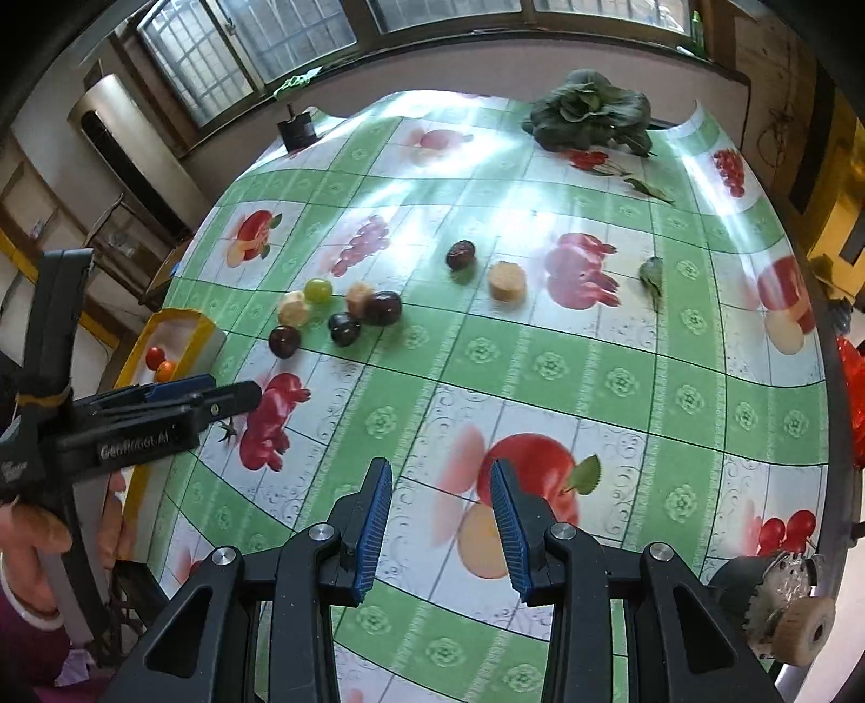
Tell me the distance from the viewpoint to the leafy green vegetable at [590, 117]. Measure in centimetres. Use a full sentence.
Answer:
Relative to the camera, the leafy green vegetable at [590, 117] sits at a depth of 26.6 cm.
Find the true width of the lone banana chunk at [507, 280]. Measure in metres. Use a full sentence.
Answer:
The estimated width of the lone banana chunk at [507, 280] is 0.031 m.
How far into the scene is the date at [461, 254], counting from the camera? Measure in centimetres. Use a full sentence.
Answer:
Measured from the camera, the date at [461, 254] is 25.4 cm away.
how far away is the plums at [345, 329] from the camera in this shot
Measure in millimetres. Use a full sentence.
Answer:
Seen from the camera, the plums at [345, 329] lies at a depth of 247 mm.
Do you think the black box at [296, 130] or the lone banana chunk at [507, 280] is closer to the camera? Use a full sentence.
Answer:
The black box at [296, 130] and the lone banana chunk at [507, 280] differ in depth, and the closer of them is the lone banana chunk.
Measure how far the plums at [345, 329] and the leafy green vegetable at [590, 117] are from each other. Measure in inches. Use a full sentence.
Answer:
The direct distance between the plums at [345, 329] and the leafy green vegetable at [590, 117] works out to 14.6 in.
